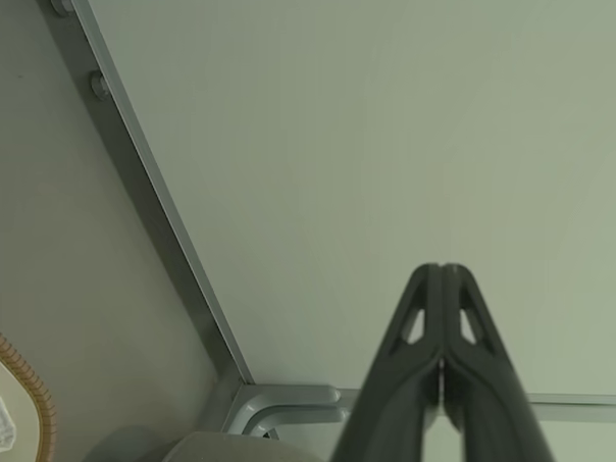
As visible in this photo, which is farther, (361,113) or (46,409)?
(361,113)

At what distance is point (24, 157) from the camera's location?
2.091 feet

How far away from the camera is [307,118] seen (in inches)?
24.21

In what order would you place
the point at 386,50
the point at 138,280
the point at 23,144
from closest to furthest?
the point at 386,50 < the point at 23,144 < the point at 138,280

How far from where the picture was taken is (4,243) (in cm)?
61.1

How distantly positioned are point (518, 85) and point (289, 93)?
26.1 cm

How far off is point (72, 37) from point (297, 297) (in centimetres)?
44.8

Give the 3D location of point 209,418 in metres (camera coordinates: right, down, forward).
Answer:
(-0.174, 0.345, 0.966)

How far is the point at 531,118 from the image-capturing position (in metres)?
0.524

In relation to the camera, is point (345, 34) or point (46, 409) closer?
point (46, 409)

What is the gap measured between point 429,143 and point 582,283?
11.70 inches

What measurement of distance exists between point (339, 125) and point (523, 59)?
0.224m

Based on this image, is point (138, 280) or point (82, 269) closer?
point (82, 269)

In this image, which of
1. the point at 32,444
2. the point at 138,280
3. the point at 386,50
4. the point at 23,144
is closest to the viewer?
the point at 32,444

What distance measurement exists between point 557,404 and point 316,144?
61.1cm

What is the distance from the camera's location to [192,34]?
1.960ft

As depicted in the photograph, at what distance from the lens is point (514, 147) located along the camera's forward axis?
551mm

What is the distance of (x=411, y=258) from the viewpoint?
2.269 ft

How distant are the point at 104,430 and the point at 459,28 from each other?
67.9 centimetres

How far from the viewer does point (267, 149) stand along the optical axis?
0.656 meters

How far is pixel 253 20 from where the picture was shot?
22.30 inches

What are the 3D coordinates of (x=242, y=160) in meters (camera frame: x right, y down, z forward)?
(-0.078, -0.090, 0.676)

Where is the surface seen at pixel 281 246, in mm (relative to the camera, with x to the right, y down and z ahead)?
(-32, 22, 746)
